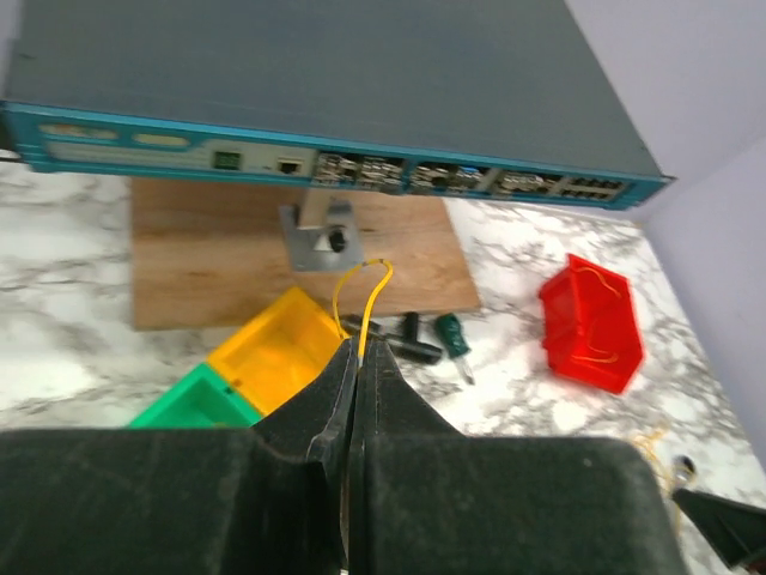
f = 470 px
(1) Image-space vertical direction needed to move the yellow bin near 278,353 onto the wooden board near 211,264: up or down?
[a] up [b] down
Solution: a
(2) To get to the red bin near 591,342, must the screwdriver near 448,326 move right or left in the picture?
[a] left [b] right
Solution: b
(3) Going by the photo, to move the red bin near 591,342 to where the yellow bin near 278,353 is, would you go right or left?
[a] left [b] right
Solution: a
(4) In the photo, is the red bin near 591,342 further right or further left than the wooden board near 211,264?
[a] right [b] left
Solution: a
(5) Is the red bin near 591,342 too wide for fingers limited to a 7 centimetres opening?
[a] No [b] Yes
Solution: b
